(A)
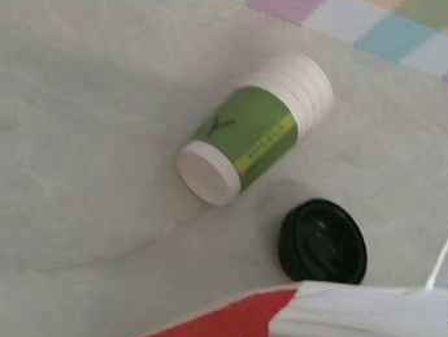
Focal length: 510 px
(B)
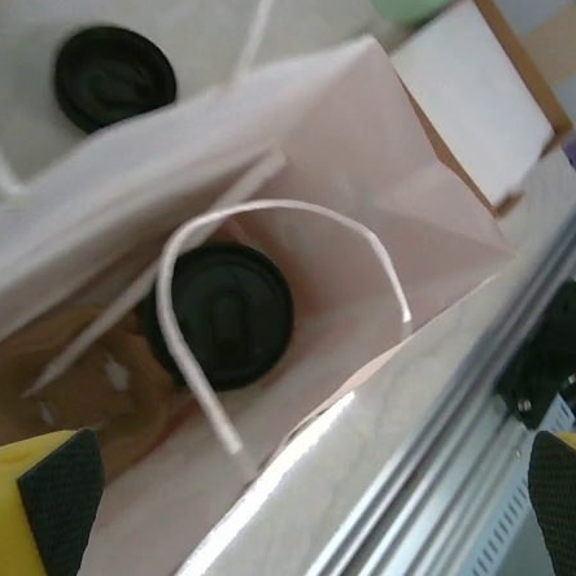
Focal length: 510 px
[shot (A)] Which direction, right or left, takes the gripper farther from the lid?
Left
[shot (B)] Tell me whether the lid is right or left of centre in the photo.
Left
